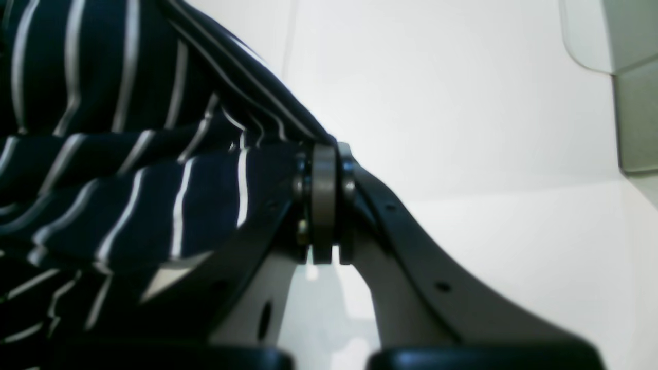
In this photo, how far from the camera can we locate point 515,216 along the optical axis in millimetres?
255

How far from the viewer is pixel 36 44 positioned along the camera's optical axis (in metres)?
0.173

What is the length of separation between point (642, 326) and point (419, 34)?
1.150ft

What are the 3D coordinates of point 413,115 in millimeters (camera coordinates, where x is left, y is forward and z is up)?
(-74, 249, 61)

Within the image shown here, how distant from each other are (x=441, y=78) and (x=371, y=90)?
0.068 meters

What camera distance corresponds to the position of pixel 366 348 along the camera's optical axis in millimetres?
222

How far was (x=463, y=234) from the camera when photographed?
0.807ft

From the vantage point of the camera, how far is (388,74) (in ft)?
0.815

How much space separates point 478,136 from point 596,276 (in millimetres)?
174

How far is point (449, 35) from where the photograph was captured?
26.2cm

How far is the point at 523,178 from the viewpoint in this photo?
260 millimetres

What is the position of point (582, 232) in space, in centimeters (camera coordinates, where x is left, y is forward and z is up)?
(-23.9, 26.4, -4.4)

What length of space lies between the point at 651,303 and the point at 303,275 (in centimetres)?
34.0

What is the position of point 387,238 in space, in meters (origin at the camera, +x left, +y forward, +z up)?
(-0.015, 0.072, -0.013)

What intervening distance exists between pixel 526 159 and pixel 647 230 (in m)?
0.149

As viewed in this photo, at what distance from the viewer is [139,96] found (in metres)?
0.193

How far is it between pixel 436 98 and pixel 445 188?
0.081 meters

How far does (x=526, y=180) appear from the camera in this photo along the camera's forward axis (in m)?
0.260
